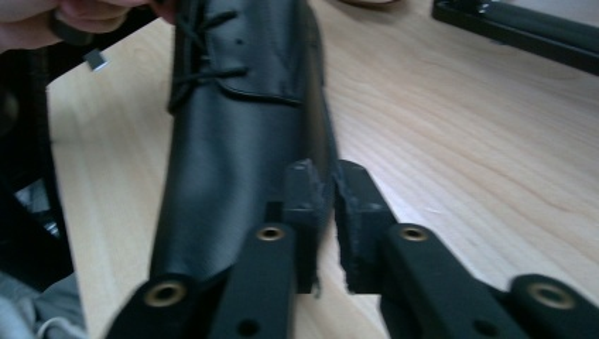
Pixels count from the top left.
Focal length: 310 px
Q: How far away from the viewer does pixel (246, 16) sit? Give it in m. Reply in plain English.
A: It's about 0.174 m away.
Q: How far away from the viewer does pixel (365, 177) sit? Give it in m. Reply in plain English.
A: It's about 0.091 m away.
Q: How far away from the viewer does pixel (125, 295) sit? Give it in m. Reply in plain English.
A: It's about 0.196 m away.
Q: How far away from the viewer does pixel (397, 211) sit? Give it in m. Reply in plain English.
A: It's about 0.183 m away.
